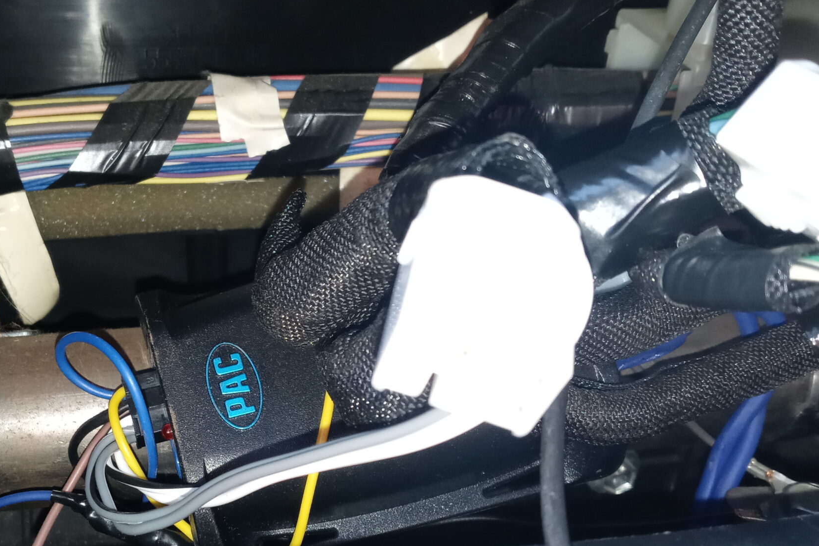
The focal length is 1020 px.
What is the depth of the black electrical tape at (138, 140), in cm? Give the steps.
Opposite edges: (52, 187), (206, 81)
Actual size ~ 5.1 cm
Size in the image = sqrt((206 - 52)**2 + (187 - 81)**2) = 187 px
Distance from the camera = focal length * actual size / size in the image = 1020 * 5.1 / 187 = 27.8 cm
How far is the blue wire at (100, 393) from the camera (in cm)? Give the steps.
Opposite edges: (57, 342), (156, 465)
Actual size ~ 3.7 cm
Size in the image = sqrt((156 - 57)**2 + (465 - 342)**2) = 158 px
Distance from the camera = focal length * actual size / size in the image = 1020 * 3.7 / 158 = 23.9 cm
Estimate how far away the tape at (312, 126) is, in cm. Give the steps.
Opposite edges: (247, 176), (377, 76)
Actual size ~ 4.7 cm
Size in the image = sqrt((377 - 247)**2 + (176 - 76)**2) = 164 px
Distance from the camera = focal length * actual size / size in the image = 1020 * 4.7 / 164 = 29.2 cm
